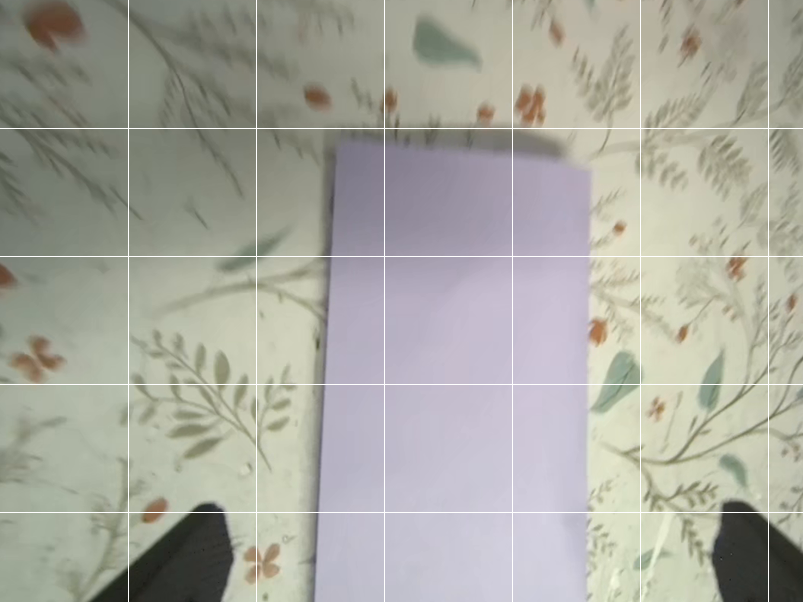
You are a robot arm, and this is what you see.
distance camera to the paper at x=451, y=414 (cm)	21
